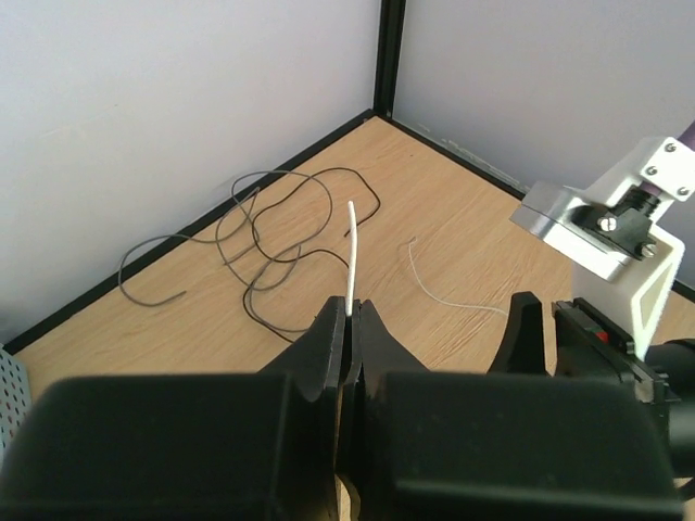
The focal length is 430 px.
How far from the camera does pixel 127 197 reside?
0.538m

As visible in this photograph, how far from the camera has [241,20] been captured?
0.513m

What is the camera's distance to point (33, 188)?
446 millimetres

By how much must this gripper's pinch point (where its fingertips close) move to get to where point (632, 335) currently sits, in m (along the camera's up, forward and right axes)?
(-0.016, 0.036, 0.135)

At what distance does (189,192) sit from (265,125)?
15.4 cm

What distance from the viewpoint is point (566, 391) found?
3.3cm

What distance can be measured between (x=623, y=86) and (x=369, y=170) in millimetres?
359

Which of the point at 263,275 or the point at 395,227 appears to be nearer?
the point at 263,275

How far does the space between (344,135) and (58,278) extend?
49.5 cm

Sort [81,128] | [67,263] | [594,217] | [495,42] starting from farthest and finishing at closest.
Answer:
[495,42] > [67,263] > [81,128] > [594,217]

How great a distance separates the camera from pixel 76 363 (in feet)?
1.630

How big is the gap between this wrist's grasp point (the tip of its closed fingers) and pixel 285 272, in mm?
430

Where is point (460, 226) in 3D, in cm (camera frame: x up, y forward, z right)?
(4.9, 62.0, 17.0)

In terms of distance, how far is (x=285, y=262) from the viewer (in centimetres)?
58.4

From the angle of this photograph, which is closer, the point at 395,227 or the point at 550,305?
the point at 550,305

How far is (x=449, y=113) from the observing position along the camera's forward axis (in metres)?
0.744

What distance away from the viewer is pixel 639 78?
0.506 metres

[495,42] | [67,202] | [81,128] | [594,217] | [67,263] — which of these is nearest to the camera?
[594,217]

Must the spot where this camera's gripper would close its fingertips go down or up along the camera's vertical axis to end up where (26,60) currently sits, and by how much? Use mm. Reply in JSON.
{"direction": "up", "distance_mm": 198}

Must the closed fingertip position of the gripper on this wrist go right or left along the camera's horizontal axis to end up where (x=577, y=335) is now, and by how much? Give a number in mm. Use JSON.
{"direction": "right", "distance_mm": 115}

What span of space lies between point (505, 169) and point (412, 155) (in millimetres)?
168

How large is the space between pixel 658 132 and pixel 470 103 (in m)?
0.274

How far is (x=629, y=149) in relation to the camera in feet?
1.844

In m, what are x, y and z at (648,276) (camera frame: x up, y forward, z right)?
(-0.007, 0.178, 0.130)

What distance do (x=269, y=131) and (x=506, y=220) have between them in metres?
0.386

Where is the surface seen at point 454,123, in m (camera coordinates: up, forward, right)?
(0.242, 0.748, 0.194)

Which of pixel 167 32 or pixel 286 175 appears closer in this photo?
pixel 167 32
